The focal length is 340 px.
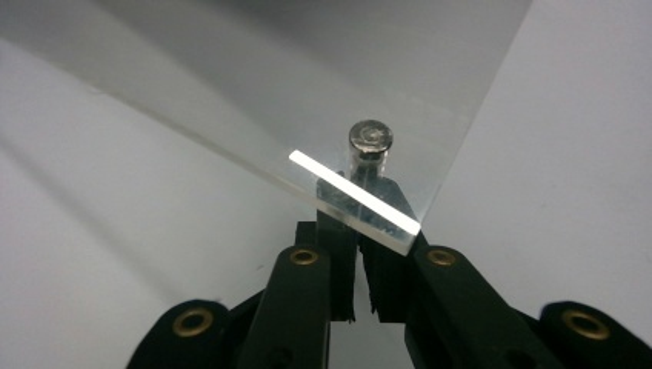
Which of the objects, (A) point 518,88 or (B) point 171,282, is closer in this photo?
(B) point 171,282

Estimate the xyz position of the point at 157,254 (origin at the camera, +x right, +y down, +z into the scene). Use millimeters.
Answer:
(-58, 24, 115)

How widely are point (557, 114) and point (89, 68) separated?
0.218m

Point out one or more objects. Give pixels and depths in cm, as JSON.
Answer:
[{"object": "small metal stud", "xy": [369, 139], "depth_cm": 7.5}]

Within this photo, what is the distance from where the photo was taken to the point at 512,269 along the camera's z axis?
127 millimetres

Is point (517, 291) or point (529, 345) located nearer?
point (529, 345)

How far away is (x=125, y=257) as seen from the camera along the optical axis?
0.370 feet

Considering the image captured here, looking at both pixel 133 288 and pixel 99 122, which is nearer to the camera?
pixel 133 288

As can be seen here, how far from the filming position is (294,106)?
0.139 metres

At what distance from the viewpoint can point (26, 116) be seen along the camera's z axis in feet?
0.429

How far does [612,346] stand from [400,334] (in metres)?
0.069

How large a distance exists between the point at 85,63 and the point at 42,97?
22mm

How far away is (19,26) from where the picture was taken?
0.487 feet

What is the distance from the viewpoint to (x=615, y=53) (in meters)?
0.189

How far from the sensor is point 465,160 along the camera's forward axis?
144 millimetres

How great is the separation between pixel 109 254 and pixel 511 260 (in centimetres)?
14.6

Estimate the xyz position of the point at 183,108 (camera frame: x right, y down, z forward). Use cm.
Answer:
(-5.4, -2.9, 12.8)

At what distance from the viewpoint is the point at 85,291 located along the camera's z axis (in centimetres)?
10.7
